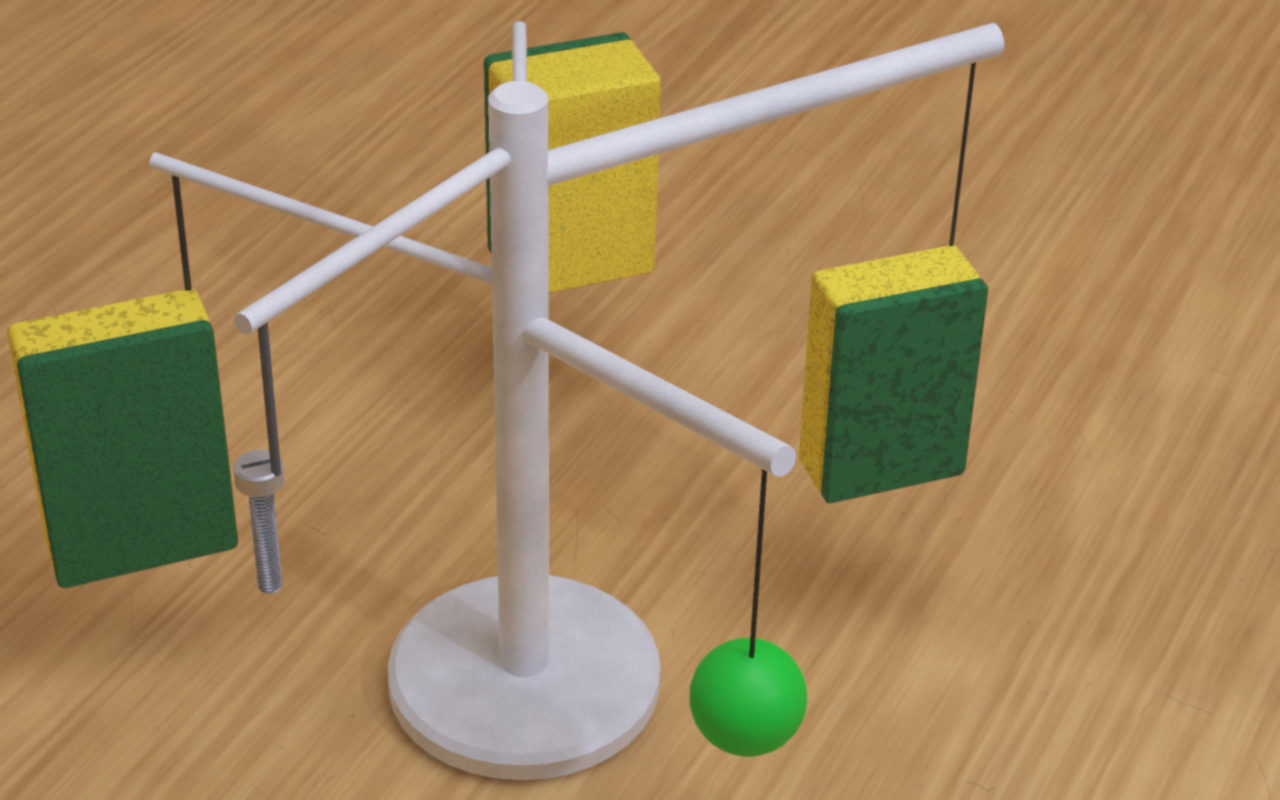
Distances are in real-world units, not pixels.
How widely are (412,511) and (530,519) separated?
15.7cm

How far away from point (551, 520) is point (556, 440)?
54mm

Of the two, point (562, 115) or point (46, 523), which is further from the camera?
point (562, 115)

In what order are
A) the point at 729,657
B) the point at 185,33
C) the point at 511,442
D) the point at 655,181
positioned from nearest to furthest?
1. the point at 729,657
2. the point at 511,442
3. the point at 655,181
4. the point at 185,33

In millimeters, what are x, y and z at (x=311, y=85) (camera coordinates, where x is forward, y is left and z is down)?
(1299, 179, -171)

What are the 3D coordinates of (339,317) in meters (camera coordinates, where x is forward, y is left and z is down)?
(1.130, 0.142, -0.039)

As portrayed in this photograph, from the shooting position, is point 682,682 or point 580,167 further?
point 682,682

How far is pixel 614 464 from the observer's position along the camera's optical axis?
41.24 inches

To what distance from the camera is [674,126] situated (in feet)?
2.62

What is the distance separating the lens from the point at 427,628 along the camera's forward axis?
0.94 m

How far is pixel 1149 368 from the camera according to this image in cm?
111.2

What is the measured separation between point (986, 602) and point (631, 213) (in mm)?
219

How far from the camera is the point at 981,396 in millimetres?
1092

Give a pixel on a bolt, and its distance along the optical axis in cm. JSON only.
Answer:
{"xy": [263, 514], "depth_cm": 74.4}

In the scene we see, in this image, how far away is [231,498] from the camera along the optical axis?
35.21 inches

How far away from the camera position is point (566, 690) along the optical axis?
0.92 m

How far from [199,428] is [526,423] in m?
0.12

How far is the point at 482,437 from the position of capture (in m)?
1.06
